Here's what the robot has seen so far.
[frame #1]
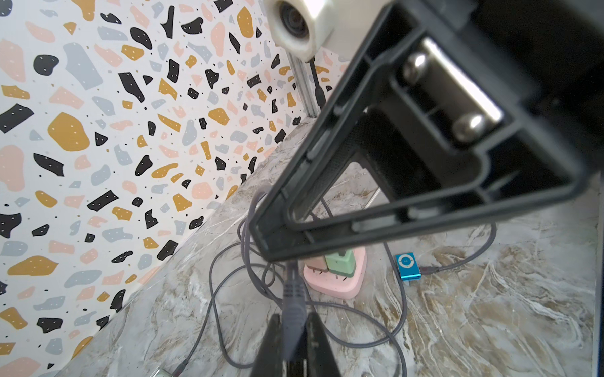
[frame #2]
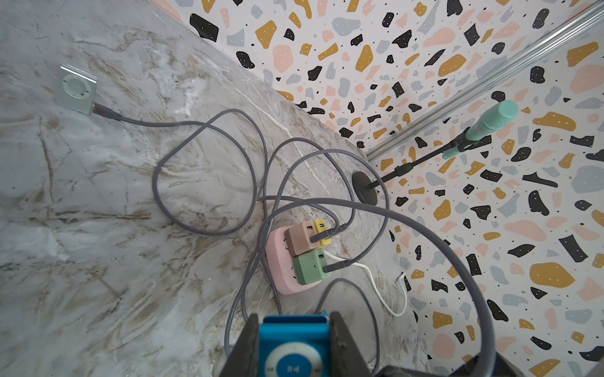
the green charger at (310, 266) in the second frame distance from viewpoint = 32.9cm
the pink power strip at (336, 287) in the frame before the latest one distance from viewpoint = 35.8cm
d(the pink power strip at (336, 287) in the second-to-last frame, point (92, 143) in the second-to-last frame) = 55.1cm
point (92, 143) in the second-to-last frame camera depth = 45.2cm
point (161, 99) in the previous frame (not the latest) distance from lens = 53.1cm
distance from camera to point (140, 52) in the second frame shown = 34.0cm
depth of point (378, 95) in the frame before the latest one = 7.5cm
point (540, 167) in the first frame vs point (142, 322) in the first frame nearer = point (540, 167) in the first frame
